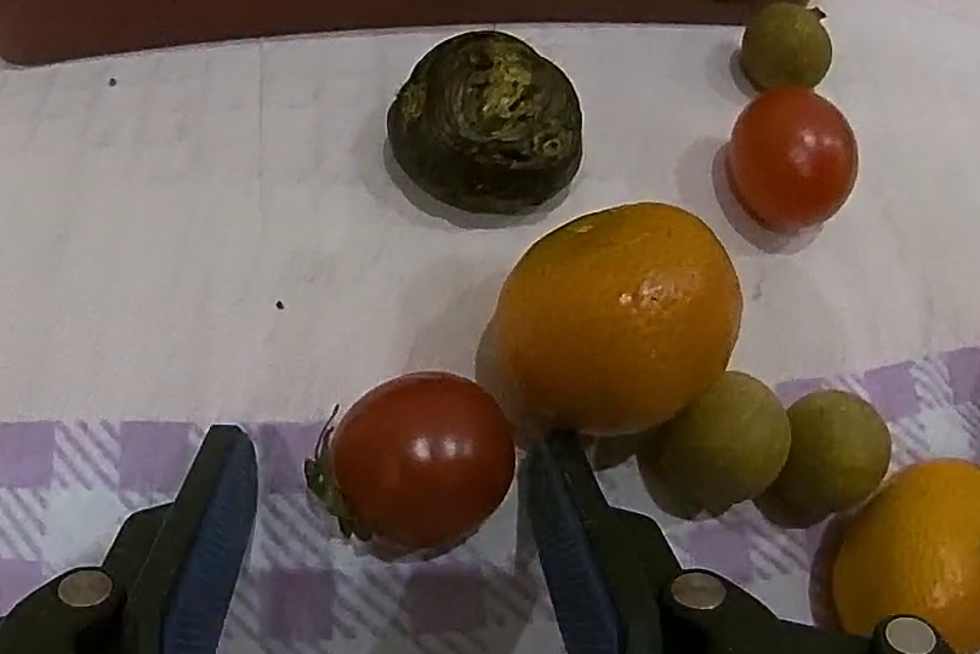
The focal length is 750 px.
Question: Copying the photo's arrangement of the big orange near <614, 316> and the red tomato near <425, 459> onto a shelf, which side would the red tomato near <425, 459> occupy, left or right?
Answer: Left

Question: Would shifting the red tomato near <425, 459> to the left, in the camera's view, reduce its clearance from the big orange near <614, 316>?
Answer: No

